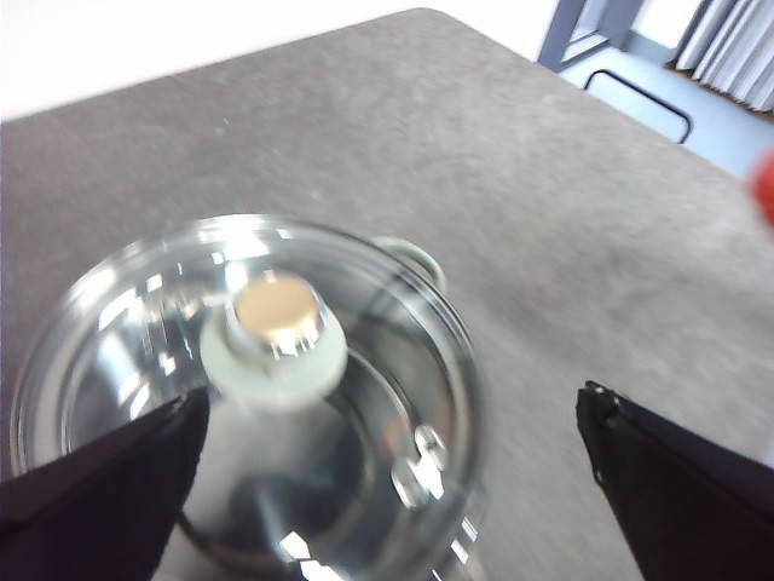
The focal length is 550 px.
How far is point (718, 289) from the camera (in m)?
0.626
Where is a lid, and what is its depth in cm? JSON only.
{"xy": [331, 357], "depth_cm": 27.7}
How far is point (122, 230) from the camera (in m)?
0.533
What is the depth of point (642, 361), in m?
0.537
